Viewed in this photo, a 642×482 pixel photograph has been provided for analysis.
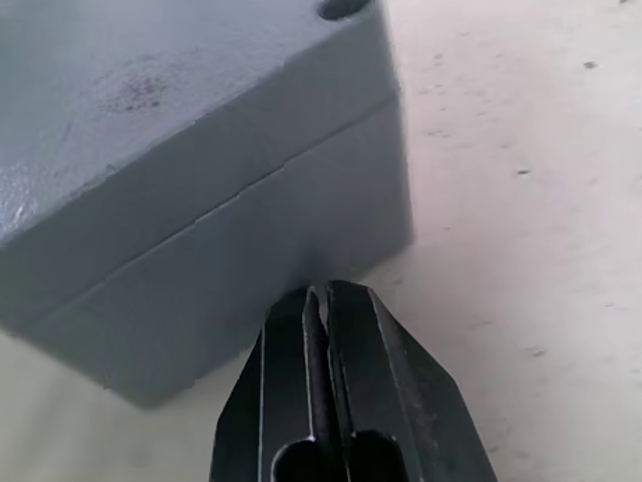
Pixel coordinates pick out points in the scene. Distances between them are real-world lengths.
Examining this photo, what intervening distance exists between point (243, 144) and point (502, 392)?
0.06 metres

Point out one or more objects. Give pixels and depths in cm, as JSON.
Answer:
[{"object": "lid", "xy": [131, 74], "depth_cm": 7.6}]

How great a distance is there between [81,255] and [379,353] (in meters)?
0.04

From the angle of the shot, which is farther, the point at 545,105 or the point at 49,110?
the point at 545,105

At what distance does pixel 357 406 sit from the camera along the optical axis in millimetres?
68

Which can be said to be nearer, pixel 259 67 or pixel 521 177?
pixel 259 67

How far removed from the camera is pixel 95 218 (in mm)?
67

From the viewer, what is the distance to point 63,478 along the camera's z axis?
0.10 meters

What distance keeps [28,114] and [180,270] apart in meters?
0.03

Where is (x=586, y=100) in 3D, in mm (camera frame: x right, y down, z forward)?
(60, -31, 128)

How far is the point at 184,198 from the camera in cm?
7.3

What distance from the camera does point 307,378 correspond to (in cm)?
7.6

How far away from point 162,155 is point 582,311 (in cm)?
7.8

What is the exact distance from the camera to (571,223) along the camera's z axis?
11.1 centimetres

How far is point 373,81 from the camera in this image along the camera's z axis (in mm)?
78

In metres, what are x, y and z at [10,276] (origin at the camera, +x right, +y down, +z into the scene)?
(-0.040, 0.005, 0.067)

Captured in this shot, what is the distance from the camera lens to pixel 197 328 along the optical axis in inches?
3.48
